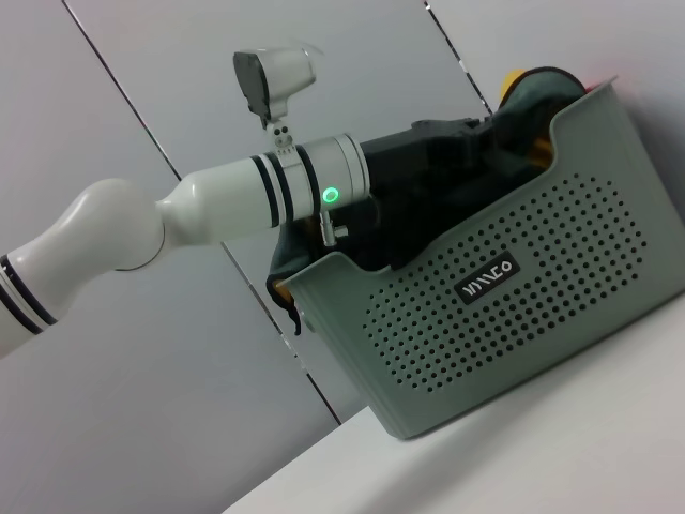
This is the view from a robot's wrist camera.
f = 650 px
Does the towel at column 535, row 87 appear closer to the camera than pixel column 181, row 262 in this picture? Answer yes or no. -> yes
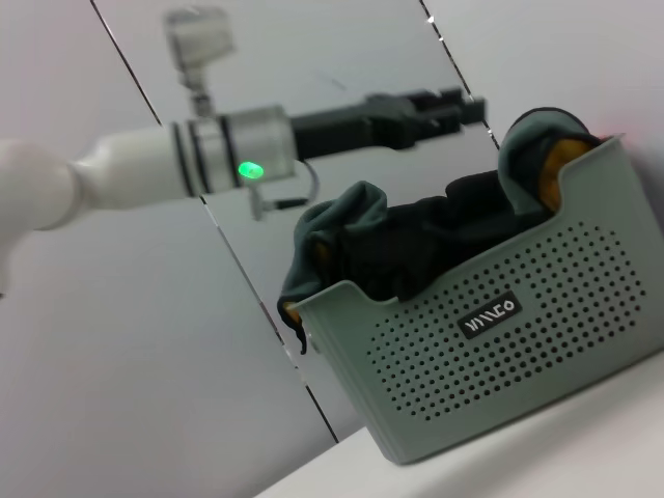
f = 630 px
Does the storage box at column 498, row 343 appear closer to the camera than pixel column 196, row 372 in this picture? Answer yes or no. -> yes
